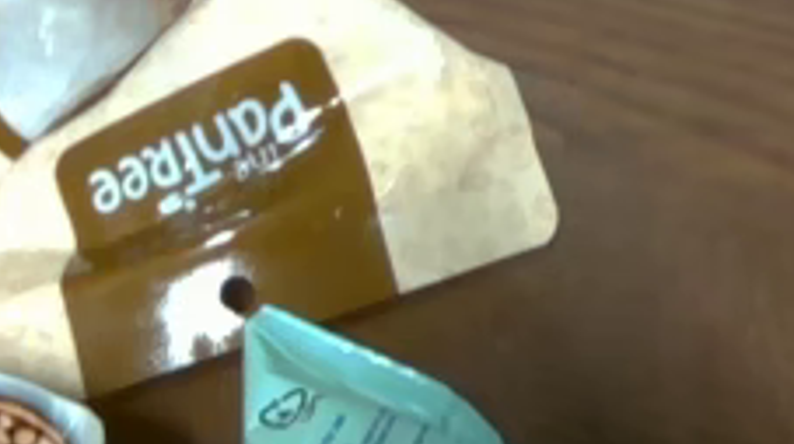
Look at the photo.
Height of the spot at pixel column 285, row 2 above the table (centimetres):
5.0
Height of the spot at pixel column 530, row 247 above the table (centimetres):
0.0
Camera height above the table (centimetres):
22.3
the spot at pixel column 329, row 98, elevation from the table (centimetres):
3.9
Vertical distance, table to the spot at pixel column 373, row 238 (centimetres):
2.1
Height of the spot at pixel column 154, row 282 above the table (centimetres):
1.9
